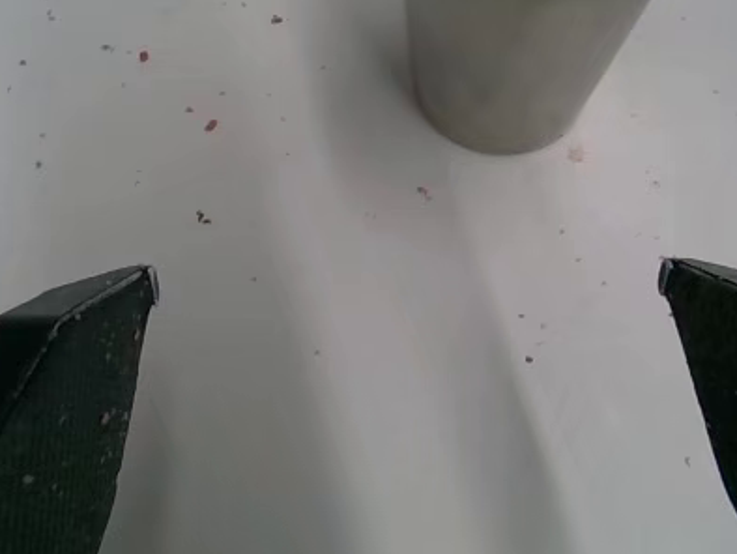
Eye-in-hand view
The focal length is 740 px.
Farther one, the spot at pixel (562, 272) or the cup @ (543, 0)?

I'd go with the spot at pixel (562, 272).

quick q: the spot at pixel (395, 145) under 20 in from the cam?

Yep

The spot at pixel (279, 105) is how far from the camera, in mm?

Somewhere near 212 mm.

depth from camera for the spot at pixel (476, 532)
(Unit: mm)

I'd estimate 174 mm.

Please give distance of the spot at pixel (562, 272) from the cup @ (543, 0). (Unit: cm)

Around 7.6 cm.

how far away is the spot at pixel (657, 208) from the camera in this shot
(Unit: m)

It's roughly 0.198 m from the lens.

